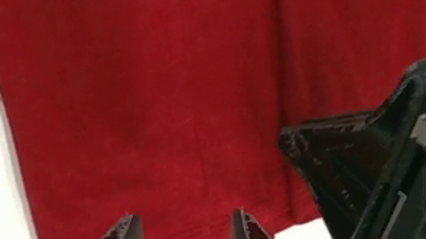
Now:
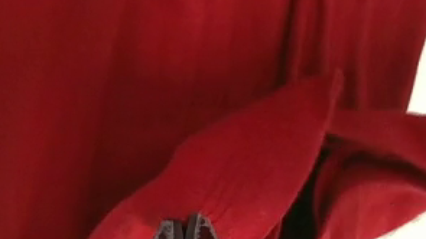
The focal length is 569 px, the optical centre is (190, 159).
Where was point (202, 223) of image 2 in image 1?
on the gripper
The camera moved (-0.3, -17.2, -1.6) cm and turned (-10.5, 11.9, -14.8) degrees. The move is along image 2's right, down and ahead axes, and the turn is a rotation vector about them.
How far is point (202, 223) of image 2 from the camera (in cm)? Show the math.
Same point in image 1: it moves with the camera, so can't triangulate
Estimated depth ≈ 14.0 cm
